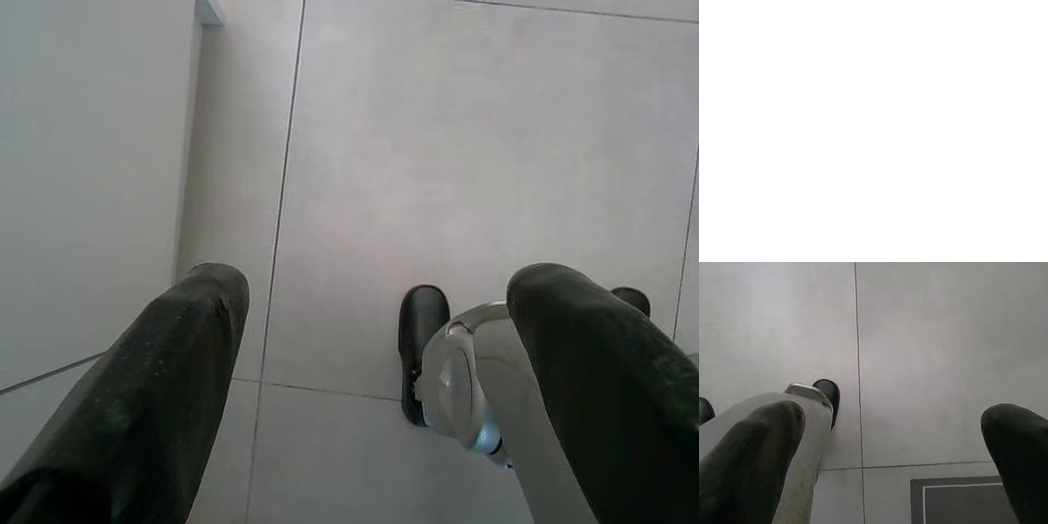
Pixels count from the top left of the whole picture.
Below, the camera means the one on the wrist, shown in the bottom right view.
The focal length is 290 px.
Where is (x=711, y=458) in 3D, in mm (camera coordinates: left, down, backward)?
(36, 15, -64)

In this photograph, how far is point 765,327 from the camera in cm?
60.5

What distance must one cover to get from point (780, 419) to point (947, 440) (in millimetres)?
594

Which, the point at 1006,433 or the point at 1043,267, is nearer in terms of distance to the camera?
the point at 1006,433

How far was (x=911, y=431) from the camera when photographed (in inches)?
24.99

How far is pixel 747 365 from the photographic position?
609 millimetres

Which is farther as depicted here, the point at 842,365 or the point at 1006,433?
the point at 842,365

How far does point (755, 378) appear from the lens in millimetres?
611

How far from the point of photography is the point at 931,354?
2.041 feet

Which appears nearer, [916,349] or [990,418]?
[990,418]

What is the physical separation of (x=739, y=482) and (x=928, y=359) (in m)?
0.589

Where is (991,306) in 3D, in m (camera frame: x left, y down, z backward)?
(-0.252, -0.185, -0.607)

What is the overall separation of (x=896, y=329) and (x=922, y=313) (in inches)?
2.59

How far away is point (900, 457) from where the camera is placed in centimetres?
63.9

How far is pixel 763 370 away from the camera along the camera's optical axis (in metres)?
0.613

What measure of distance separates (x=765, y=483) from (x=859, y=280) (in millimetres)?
586

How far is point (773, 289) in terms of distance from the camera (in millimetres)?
593
